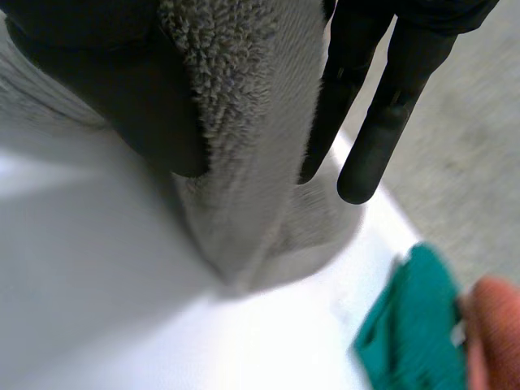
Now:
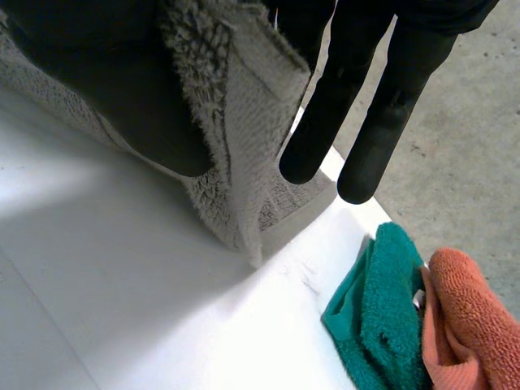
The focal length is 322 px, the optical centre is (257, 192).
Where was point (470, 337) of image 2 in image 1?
out of view
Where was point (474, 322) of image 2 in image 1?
out of view
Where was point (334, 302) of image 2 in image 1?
[364, 330]
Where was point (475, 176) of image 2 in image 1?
[516, 200]
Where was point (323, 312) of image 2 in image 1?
[353, 340]
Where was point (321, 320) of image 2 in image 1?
[352, 349]
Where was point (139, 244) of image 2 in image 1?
[160, 255]
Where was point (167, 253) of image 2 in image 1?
[190, 266]
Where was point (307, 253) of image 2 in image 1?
[336, 272]
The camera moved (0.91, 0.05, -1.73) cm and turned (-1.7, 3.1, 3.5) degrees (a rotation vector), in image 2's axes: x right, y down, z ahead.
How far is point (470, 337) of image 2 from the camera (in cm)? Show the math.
In image 1: out of view, so can't triangulate
Depth by eye: about 18.4 cm
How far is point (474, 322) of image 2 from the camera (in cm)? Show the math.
In image 1: out of view, so can't triangulate
Depth by eye: about 18.9 cm
